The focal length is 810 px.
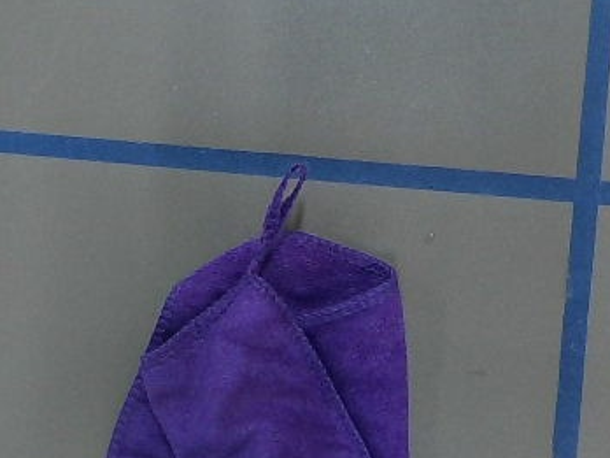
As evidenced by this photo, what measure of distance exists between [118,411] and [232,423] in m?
0.055

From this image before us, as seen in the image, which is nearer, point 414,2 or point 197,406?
point 197,406

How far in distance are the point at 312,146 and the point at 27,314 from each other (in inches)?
5.65

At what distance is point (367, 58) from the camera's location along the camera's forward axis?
347 mm

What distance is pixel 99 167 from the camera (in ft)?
1.149

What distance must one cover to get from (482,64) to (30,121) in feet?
0.644

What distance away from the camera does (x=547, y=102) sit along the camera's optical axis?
13.46 inches

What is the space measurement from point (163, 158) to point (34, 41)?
7.8 cm

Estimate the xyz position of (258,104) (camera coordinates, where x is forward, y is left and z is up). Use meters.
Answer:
(0.349, 0.020, 0.053)

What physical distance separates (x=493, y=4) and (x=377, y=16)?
1.91 inches

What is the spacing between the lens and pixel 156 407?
327mm

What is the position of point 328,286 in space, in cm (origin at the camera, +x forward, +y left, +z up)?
(33.9, -1.0, -2.4)

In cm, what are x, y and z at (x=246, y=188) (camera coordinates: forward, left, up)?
(34.7, 2.5, 1.7)

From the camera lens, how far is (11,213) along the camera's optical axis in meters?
0.350

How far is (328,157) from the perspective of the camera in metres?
0.346

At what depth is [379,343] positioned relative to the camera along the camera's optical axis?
325 mm

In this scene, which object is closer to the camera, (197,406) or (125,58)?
(197,406)

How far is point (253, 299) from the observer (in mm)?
327

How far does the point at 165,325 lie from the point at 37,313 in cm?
5.9

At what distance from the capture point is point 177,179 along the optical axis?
1.144 ft

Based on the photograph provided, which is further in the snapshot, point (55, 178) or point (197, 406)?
point (55, 178)
